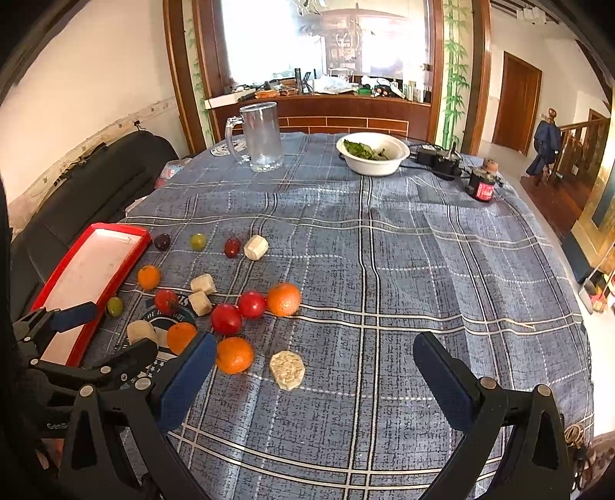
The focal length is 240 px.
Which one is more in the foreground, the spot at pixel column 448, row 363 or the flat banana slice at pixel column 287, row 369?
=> The spot at pixel column 448, row 363.
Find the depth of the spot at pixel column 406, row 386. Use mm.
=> About 182 mm.
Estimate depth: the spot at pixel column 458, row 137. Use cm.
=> About 99.7 cm.
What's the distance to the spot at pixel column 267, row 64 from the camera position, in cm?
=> About 102.3 cm.
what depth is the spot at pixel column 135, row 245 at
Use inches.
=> About 11.7 in.
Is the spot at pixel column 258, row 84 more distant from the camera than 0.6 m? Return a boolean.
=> True
